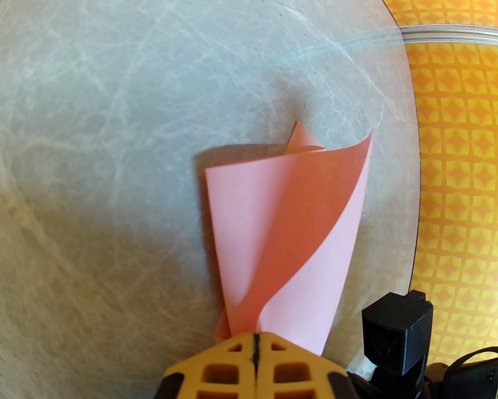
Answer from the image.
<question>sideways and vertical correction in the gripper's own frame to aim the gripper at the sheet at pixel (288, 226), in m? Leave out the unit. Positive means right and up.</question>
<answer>[0.020, 0.034]</answer>
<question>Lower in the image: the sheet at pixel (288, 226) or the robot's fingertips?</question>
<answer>the robot's fingertips</answer>
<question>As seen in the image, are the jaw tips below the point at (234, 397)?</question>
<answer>no</answer>
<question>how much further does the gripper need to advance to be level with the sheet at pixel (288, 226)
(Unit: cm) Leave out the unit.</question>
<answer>1.9</answer>
